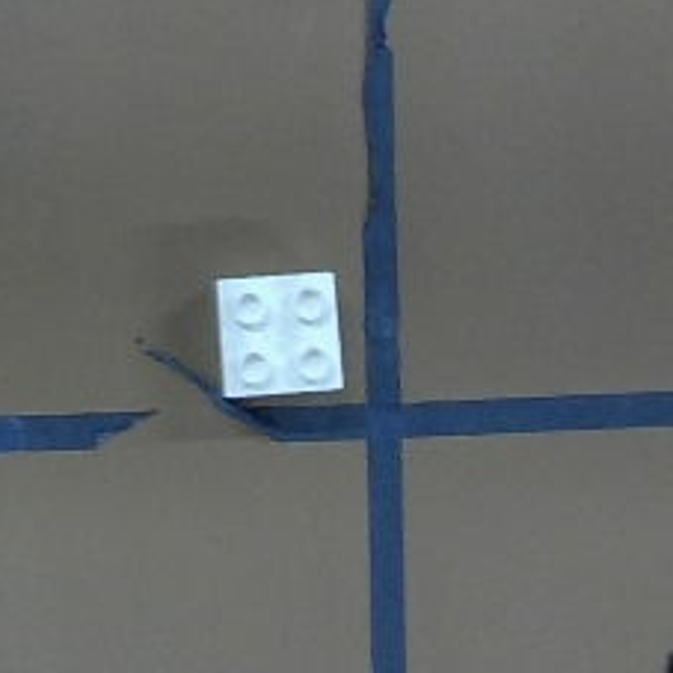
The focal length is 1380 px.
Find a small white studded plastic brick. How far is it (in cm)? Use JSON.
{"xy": [277, 318], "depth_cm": 36.5}
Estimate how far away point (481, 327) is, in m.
0.39
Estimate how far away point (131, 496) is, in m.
0.38
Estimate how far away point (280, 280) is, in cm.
36.5
